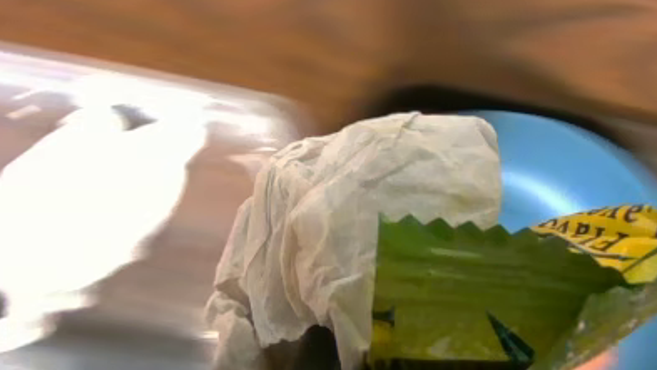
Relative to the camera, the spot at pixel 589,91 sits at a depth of 0.311 metres.
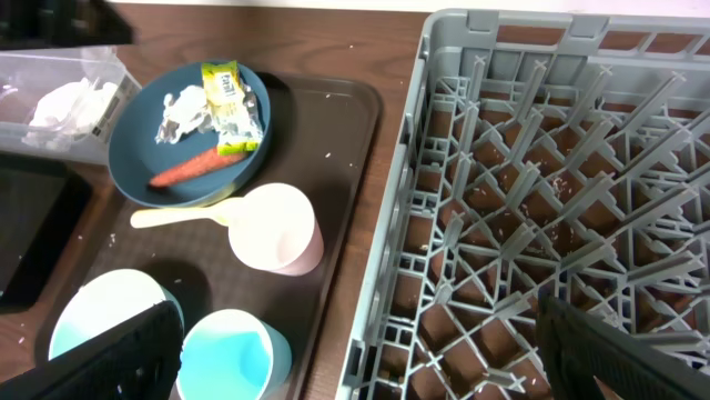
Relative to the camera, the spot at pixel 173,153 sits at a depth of 0.458 metres.
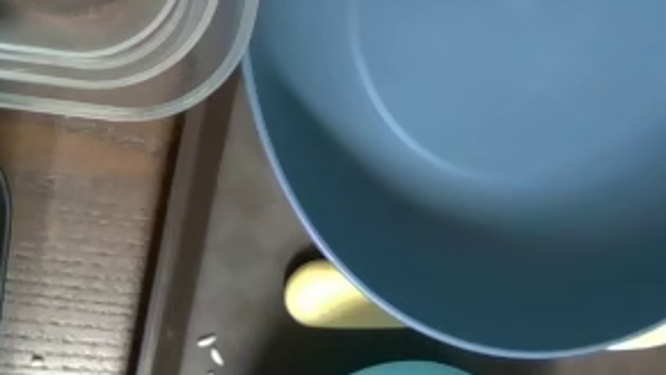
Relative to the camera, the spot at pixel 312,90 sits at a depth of 0.222 metres.
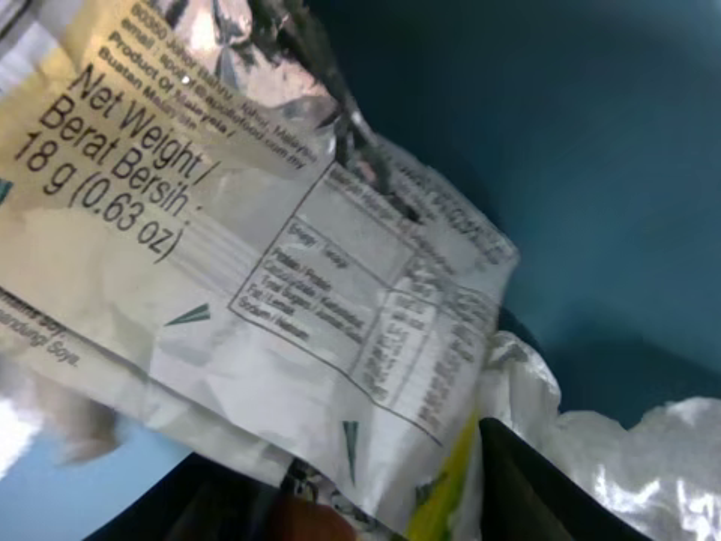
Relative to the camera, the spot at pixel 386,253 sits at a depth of 0.083 metres.
